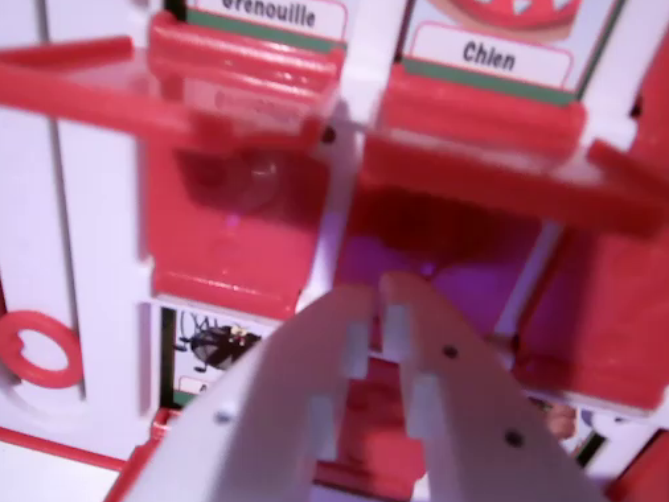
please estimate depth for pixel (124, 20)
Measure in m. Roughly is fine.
Depth: 0.06 metres.
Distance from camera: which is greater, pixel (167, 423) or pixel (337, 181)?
Pixel (167, 423), it's more distant.
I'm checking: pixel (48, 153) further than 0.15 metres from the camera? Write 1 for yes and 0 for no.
0
